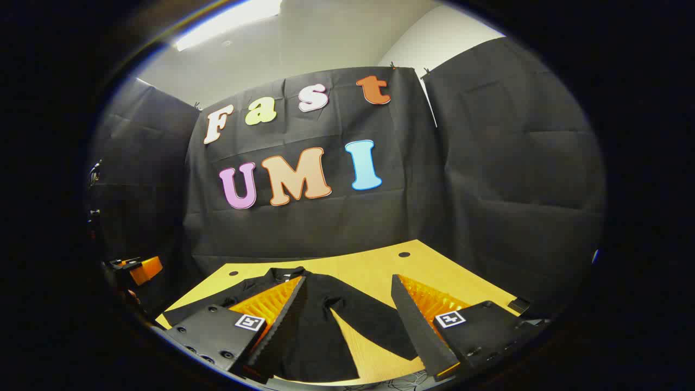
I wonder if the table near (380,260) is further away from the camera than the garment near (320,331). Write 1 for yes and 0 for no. 1
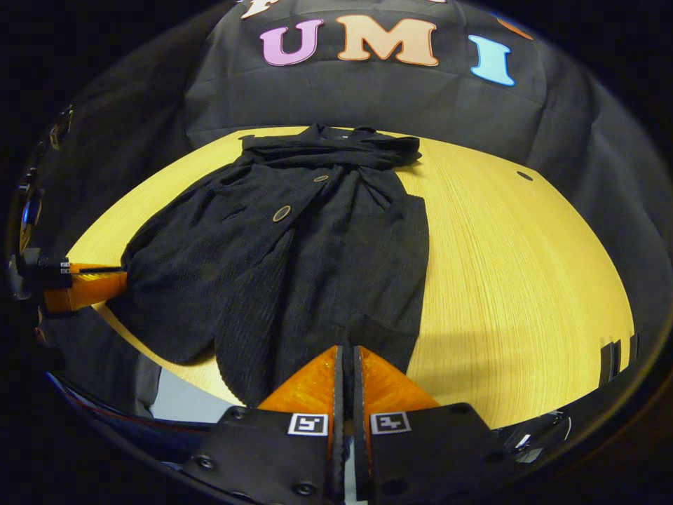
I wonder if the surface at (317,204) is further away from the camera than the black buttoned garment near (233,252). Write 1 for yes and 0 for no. 1
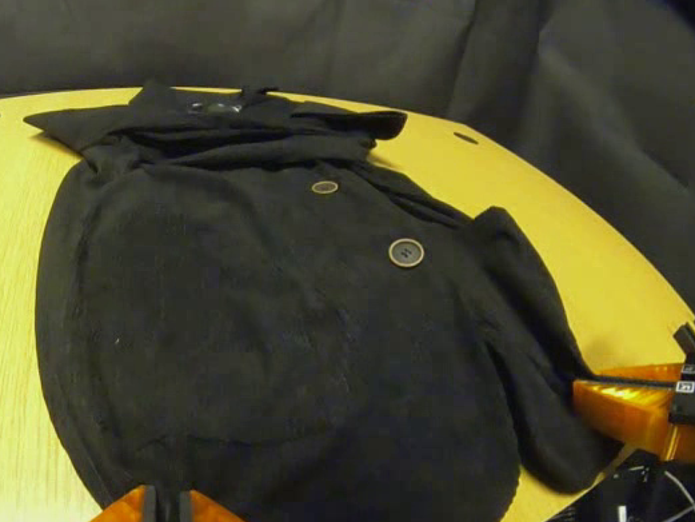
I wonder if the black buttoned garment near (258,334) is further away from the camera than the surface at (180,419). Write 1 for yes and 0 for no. 1
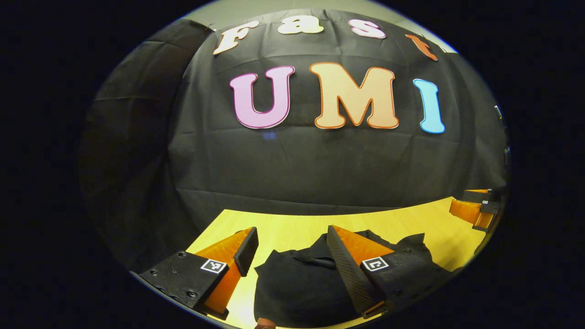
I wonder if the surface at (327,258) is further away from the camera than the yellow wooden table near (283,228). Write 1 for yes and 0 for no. 0
